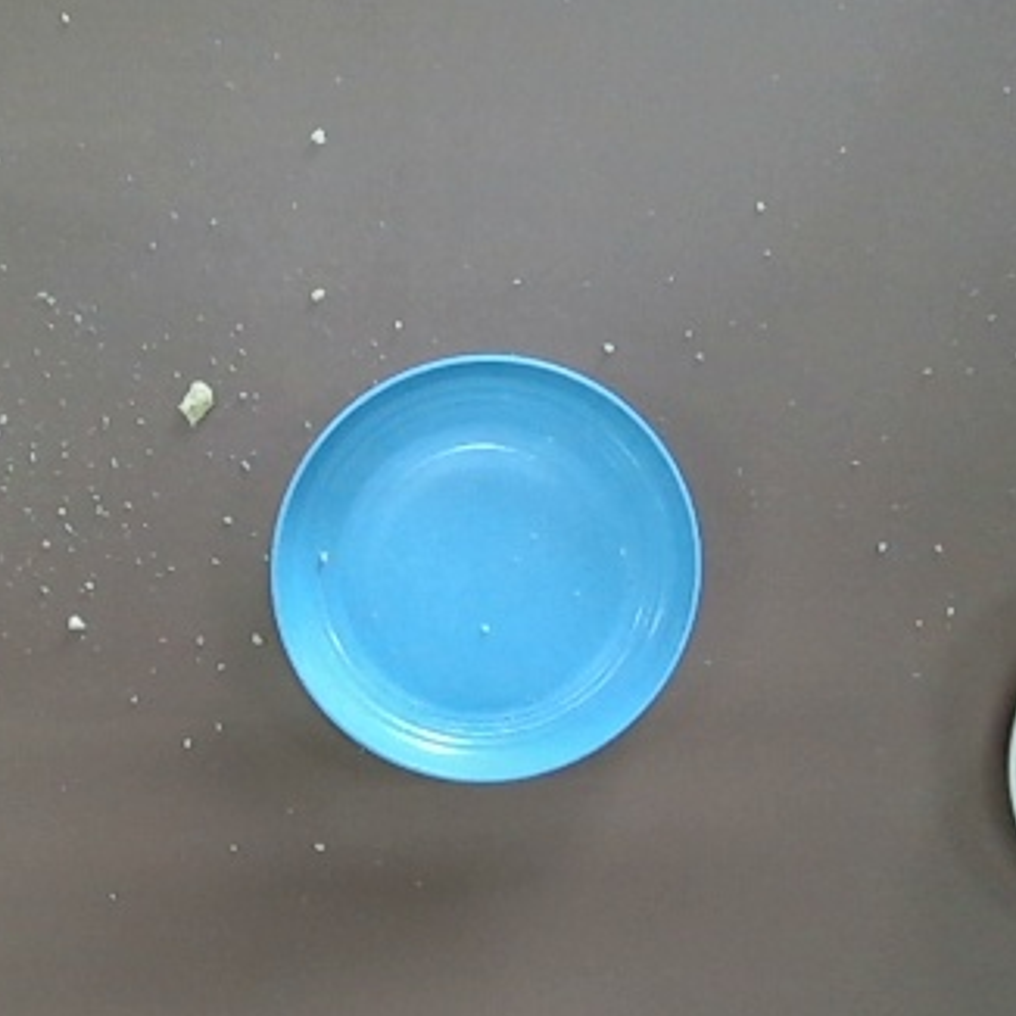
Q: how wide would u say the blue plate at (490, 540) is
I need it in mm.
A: 198 mm
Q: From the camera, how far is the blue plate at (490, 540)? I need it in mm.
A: 572 mm
